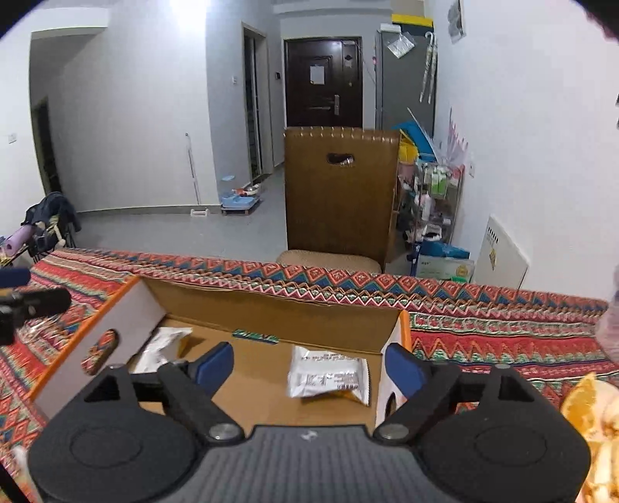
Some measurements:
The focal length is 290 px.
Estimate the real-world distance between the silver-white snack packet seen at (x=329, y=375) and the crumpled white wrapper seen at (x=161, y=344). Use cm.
Straight line: 19.4 centimeters.
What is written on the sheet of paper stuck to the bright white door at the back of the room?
The door at the back is dark brown, not white, and the writing on its paper is too small to read.
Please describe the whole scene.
In the foreground, a black gripper with blue tips is above an open cardboard box holding small white packets, set on a red patterned tablecloth. Behind the table are a brown-backed chair and a cluttered shelf beside a white wall. Farther back, a room with a grey floor leads to a dark door and a tall grey cabinet or fridge.
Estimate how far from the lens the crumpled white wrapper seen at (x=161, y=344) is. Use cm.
Around 29.5 centimeters.
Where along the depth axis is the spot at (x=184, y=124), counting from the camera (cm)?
Depth: 220.5 centimeters.
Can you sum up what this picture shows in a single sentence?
A gripper with blue-tipped fingers is held over an open cardboard box containing small white packets, on a table with a colorful patterned cloth in a room.
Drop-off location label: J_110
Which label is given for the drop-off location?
The drop-off location label is J_110.
